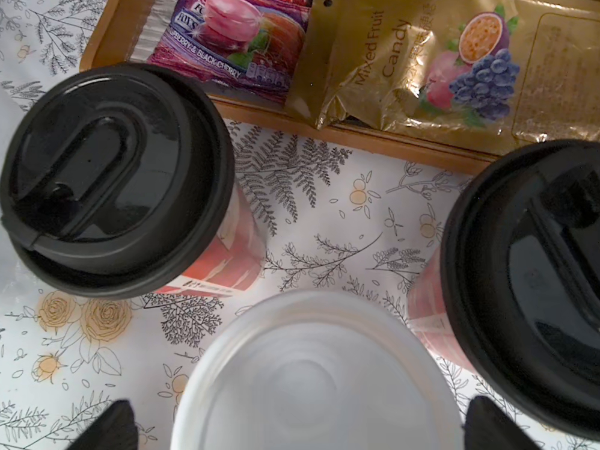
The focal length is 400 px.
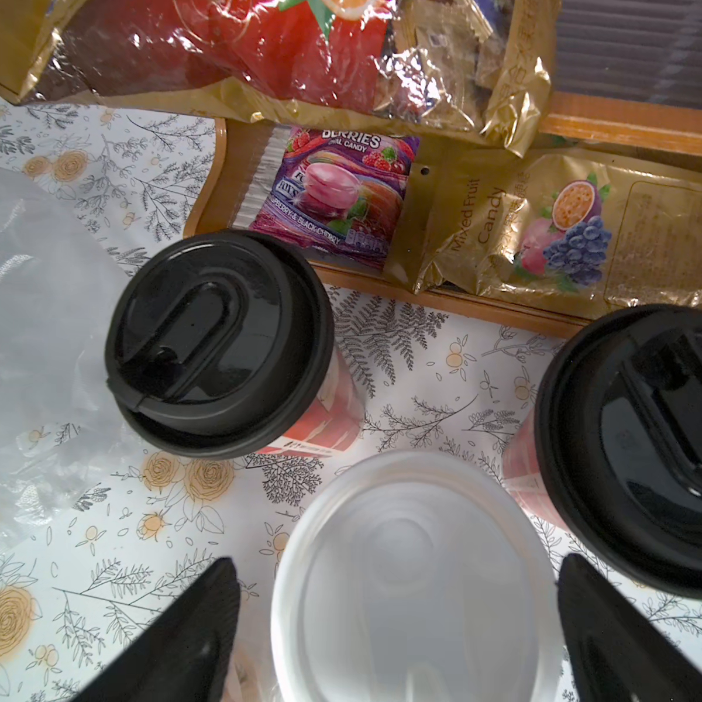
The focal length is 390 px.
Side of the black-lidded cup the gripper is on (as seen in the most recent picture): left
